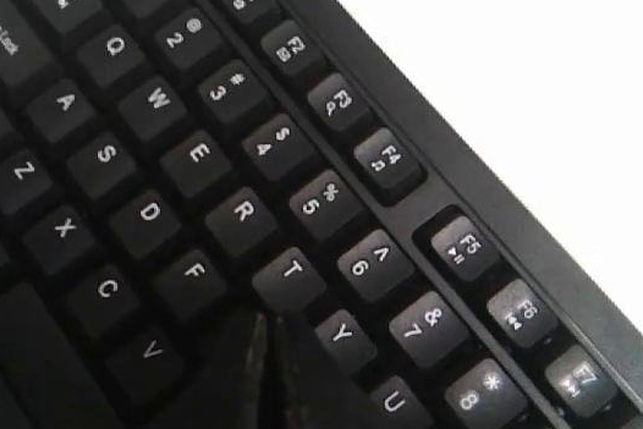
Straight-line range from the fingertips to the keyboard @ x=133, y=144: 0.072 m.
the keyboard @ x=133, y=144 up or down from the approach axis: Up.
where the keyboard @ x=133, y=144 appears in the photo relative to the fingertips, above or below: Above.
